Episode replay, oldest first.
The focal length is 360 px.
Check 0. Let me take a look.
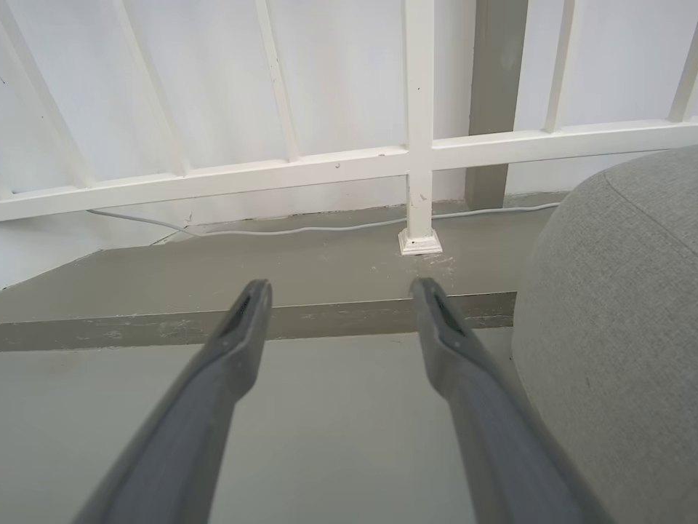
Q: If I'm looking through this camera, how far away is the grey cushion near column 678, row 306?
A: 191 millimeters.
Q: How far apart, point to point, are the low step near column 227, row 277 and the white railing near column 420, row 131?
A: 412 millimeters.
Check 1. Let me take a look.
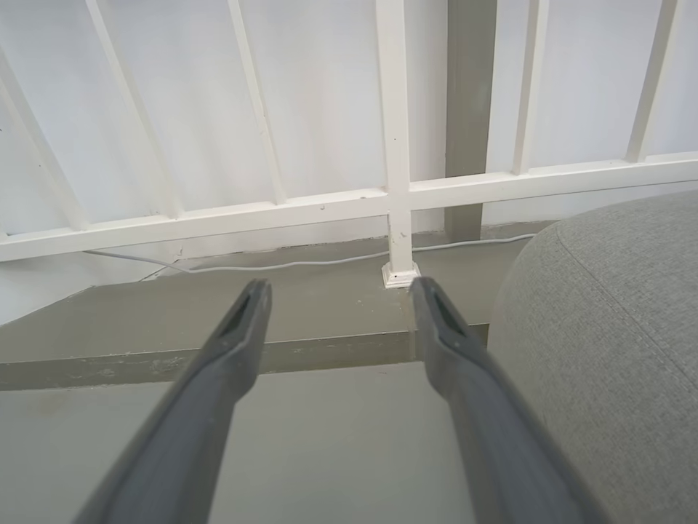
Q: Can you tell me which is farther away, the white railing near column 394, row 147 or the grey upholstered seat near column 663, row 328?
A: The white railing.
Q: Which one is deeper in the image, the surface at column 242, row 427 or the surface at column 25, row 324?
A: The surface at column 25, row 324.
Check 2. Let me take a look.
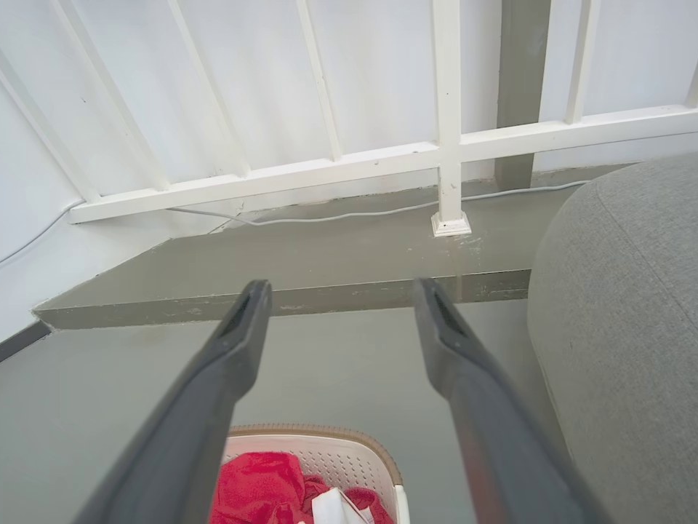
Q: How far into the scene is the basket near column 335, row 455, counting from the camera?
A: 414 millimeters.
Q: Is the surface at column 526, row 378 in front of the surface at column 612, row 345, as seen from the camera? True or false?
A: False.
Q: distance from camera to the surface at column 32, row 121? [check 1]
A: 527 millimeters.
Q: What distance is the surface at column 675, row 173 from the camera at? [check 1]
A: 575 millimeters.
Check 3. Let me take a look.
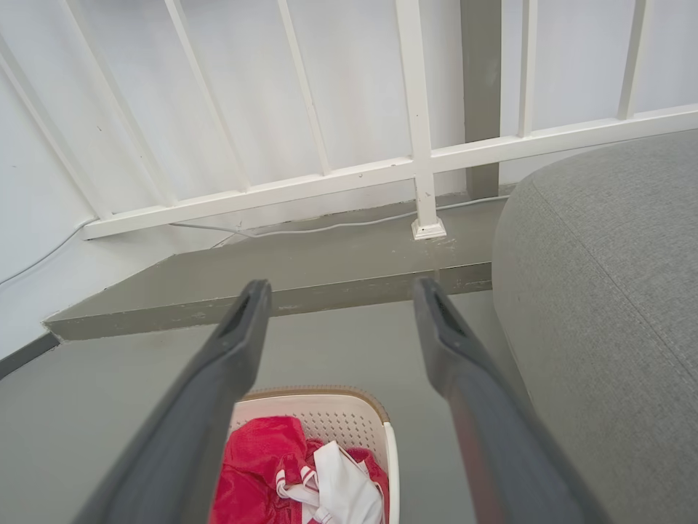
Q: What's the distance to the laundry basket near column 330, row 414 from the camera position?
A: 481 millimeters.
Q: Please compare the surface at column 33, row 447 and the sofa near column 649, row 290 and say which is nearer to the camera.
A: The sofa near column 649, row 290.
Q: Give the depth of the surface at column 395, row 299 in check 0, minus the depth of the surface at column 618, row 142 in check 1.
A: -248 millimeters.
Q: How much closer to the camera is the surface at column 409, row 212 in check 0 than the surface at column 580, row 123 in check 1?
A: 167 millimeters.
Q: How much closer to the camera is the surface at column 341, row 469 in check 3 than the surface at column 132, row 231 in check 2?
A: 446 millimeters.
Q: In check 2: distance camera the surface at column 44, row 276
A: 797 millimeters.
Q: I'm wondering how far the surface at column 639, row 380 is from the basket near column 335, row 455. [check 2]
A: 307 millimeters.
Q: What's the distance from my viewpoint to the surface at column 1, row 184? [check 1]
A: 634 millimeters.
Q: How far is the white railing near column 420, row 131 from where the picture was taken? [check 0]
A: 535 millimeters.
